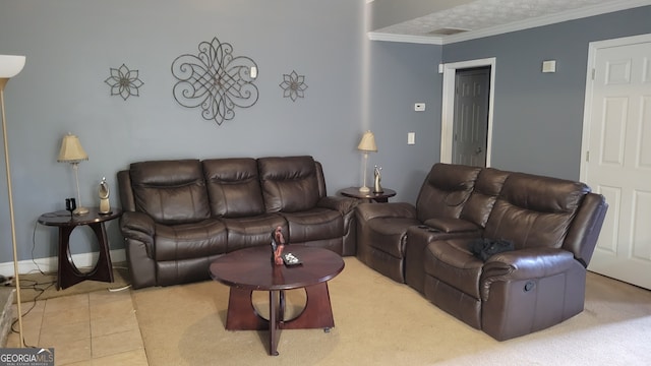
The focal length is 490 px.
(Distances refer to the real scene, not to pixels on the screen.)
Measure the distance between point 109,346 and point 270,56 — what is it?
10.2 feet

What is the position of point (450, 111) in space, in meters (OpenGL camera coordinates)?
(1.50, 0.87, -5.86)

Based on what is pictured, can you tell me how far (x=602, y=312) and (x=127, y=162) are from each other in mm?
4042

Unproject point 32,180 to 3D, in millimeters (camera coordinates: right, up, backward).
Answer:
(-2490, 22, -4121)

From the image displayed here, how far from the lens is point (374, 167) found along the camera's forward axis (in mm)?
5598

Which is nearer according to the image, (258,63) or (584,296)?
(584,296)

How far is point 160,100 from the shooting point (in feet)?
14.8

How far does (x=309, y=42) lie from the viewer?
5.08 meters

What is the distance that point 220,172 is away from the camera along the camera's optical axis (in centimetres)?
452

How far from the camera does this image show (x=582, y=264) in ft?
10.7

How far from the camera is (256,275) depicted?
2801 millimetres

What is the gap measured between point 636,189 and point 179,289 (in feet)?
12.2

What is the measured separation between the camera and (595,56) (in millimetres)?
4074

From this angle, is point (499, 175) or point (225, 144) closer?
point (499, 175)

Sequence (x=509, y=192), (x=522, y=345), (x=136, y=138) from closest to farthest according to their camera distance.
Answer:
1. (x=522, y=345)
2. (x=509, y=192)
3. (x=136, y=138)

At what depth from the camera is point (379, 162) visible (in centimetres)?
561

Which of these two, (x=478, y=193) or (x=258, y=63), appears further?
(x=258, y=63)

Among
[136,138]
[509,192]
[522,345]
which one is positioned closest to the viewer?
[522,345]

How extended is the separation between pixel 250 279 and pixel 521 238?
1993 millimetres

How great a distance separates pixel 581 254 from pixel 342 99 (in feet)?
9.68

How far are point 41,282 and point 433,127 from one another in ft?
14.3

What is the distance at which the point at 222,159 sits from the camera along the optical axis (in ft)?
15.2

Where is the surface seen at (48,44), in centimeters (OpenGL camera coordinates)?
(-231, 116, -405)
